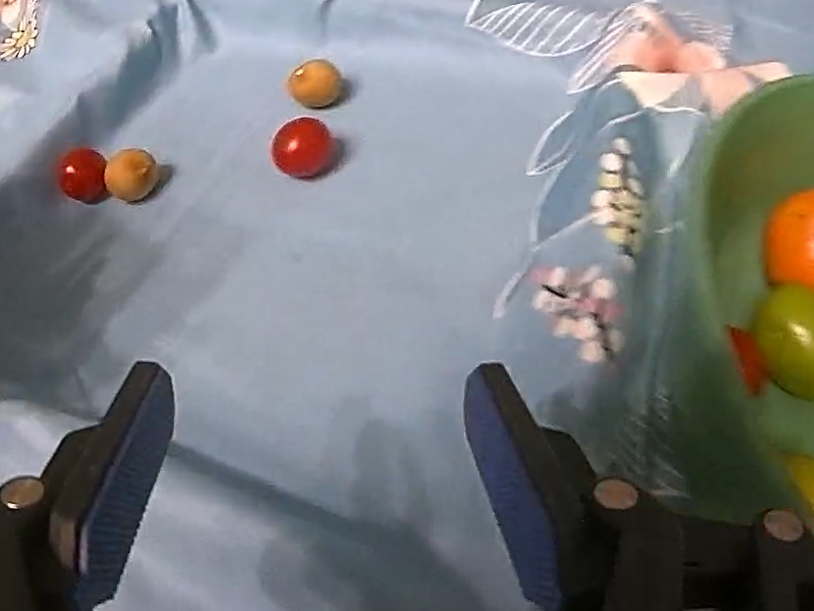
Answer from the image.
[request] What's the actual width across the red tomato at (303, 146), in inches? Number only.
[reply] 1.1
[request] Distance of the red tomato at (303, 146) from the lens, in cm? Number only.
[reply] 27.0
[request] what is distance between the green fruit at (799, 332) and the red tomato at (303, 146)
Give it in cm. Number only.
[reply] 21.7
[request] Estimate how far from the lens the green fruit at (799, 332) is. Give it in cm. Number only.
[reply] 15.3
